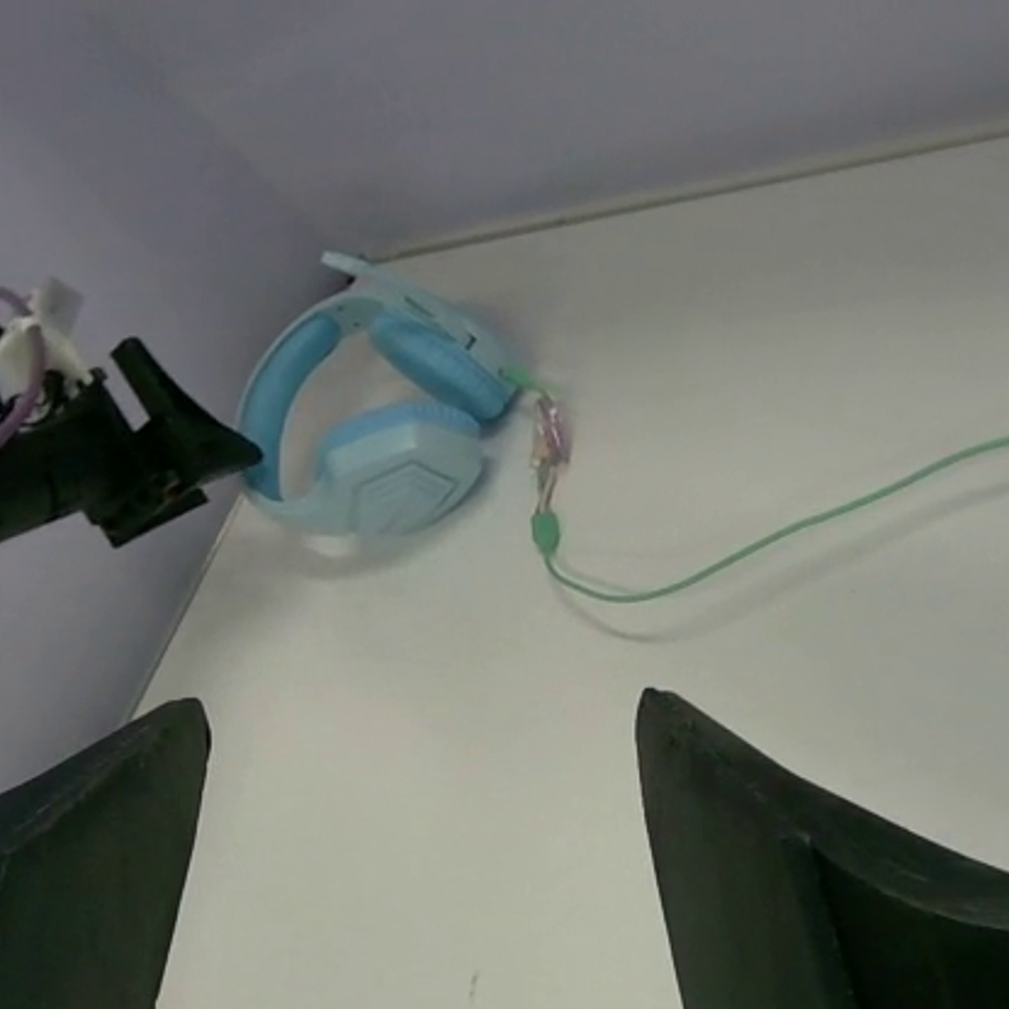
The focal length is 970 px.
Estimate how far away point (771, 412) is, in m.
0.521
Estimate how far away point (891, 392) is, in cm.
47.8
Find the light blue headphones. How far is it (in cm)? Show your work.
Location: (397, 463)
Edges: (311, 529), (434, 297)
Size in the image = sqrt((434 - 311)^2 + (529 - 297)^2) = 263 px
Real size: about 17.1 cm
Distance from the camera = focal length * real size / size in the image = 970 * 17.1 / 263 = 63.1 cm
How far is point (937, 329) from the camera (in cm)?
47.8
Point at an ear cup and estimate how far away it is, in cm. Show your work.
Location: (419, 351)
Edges: (375, 318), (501, 412)
Size in the image = sqrt((501 - 375)^2 + (412 - 318)^2) = 157 px
Real size: about 10.1 cm
Distance from the camera = focal length * real size / size in the image = 970 * 10.1 / 157 = 62.4 cm
